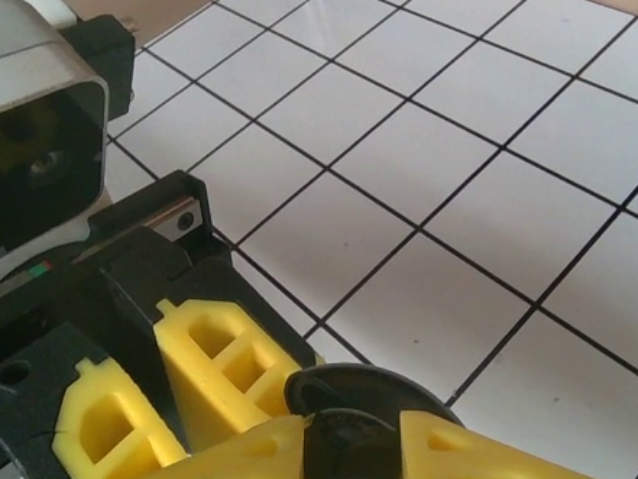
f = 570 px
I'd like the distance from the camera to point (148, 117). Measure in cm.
Roughly 56.2 cm.
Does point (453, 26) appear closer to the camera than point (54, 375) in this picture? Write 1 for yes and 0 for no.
0
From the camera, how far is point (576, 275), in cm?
Roughly 36.8 cm.
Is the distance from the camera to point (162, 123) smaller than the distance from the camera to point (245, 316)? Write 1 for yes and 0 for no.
0
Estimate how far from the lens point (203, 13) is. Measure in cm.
Roughly 65.5 cm.
